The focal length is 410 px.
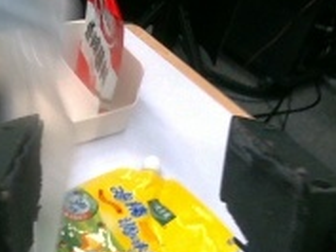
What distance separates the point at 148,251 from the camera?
0.391 meters

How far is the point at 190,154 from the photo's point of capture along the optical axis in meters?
0.533

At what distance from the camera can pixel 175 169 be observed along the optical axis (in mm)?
504

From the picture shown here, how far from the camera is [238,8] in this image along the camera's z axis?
5.200ft

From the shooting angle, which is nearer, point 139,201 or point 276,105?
point 139,201

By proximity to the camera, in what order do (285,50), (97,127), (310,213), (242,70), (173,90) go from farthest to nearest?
(242,70), (285,50), (173,90), (97,127), (310,213)

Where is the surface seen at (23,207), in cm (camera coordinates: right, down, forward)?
(-2.9, 1.6, 7.8)

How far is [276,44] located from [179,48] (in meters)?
0.390

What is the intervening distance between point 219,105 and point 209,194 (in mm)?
183

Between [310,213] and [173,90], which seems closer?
[310,213]

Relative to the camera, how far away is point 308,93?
200.0 cm

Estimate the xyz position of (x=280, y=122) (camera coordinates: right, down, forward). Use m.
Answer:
(0.437, -0.015, 1.772)

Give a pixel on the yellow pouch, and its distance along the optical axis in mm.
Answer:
(127,245), 384 mm

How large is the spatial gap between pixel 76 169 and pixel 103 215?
0.085 metres

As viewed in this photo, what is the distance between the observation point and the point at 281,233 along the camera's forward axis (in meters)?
0.082

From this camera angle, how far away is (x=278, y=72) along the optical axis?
5.880 ft

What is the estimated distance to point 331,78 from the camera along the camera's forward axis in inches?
82.25
